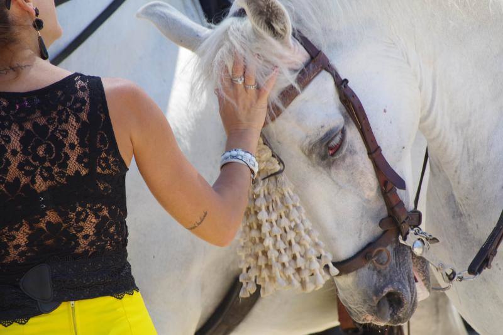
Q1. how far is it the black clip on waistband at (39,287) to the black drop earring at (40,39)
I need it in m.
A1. 0.39 m.

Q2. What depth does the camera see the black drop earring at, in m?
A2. 1.48 m.

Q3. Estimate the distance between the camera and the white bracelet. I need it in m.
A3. 1.64 m.

